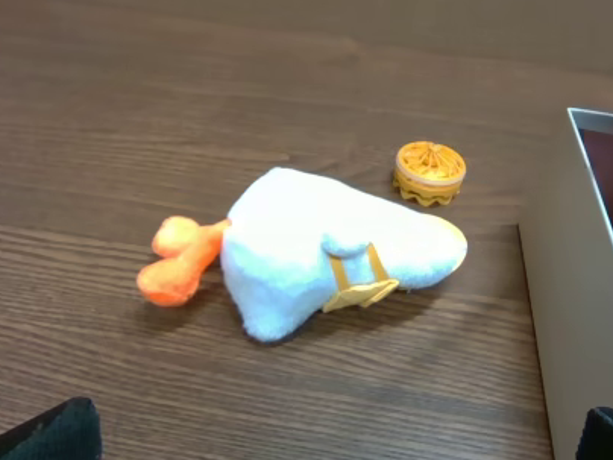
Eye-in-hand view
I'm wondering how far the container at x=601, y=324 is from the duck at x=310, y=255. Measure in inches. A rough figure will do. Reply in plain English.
From the duck at x=310, y=255 to the container at x=601, y=324 it is 5 in.
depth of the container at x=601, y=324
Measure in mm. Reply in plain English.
The depth of the container at x=601, y=324 is 195 mm.
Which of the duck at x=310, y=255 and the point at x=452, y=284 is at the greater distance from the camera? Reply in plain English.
Between the point at x=452, y=284 and the duck at x=310, y=255, the one that lies farther from the camera is the point at x=452, y=284.
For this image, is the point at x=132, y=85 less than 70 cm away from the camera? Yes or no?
Yes
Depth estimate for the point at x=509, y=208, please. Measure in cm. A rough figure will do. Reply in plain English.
From where the picture was taken, the point at x=509, y=208 is about 36 cm away.
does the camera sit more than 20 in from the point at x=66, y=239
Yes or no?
No
